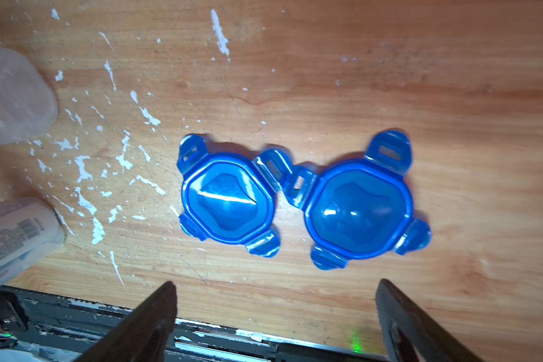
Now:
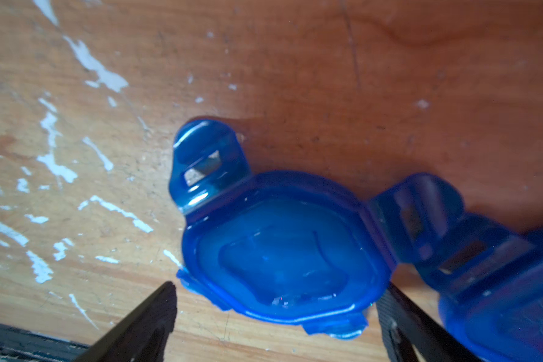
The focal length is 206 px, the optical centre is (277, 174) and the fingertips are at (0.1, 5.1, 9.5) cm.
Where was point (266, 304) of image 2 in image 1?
[223, 229]
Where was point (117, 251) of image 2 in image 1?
[145, 210]
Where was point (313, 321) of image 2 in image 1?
[249, 239]
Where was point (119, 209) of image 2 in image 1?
[150, 182]
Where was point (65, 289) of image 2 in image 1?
[109, 247]
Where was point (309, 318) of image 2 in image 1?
[246, 237]
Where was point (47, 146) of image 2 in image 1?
[122, 151]
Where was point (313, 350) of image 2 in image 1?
[257, 276]
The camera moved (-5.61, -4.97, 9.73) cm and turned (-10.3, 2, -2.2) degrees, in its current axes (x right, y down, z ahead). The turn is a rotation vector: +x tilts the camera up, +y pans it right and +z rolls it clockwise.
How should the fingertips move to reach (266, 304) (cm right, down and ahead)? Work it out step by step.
In image 1: (223, 229)
Lens distortion: small
With the camera's turn undone = (223, 229) rotated by (10.3, -2, 2.2) degrees = (216, 189)
Parallax in y = 189 − 304 = -115 px
Pixels from centre = 189 − 174 = 15 px
Depth = (focal length × move down − pixels from centre × move ahead) / parallax = (206 × (-4.97) − 15 × 9.73) / (-115) = (-1023.82 − 145.95) / (-115) = -1169.77 / (-115) = 10.2 cm
Right of the camera ≈ -0.5 cm
Down from the camera ≈ 6.0 cm
Offset = (right, down, depth) − fingertips = (-0.5, 6.0, 10.2) − (0.1, 5.1, 9.5) = (-0.6, 0.9, 0.7) cm
Between the fingers? maybe
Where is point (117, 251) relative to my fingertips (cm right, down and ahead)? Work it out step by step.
In image 1: (145, 210)
Lens distortion: small
With the camera's turn undone = (145, 210) rotated by (10.3, -2, 2.2) degrees = (136, 168)
Parallax in y = 168 − 251 = -83 px
Pixels from centre = 168 − 174 = -6 px
Depth = (focal length × move down − pixels from centre × move ahead) / parallax = (206 × (-4.97) − (-6) × 9.73) / (-83) = (-1023.82 − (-58.38)) / (-83) = -965.44 / (-83) = 11.6 cm
Right of the camera ≈ -9.0 cm
Down from the camera ≈ 4.0 cm
Offset = (right, down, depth) − fingertips = (-9.0, 4.0, 11.6) − (0.1, 5.1, 9.5) = (-9.1, -1.1, 2.1) cm
Between the fingers? no
